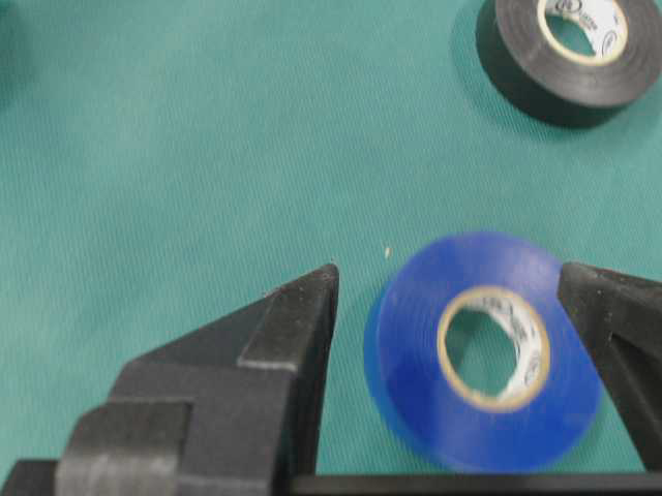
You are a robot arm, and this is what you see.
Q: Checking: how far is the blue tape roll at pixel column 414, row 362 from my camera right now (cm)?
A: 20.4cm.
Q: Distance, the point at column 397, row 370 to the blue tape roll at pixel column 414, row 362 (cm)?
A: 0.6cm.
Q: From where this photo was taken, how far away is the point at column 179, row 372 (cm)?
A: 8.7cm.
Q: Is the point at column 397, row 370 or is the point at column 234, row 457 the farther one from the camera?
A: The point at column 397, row 370.
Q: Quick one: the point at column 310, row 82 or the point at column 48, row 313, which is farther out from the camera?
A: The point at column 310, row 82.
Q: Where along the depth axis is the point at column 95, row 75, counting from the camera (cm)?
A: 23.0cm.
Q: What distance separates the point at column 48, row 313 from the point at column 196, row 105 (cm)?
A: 8.6cm.
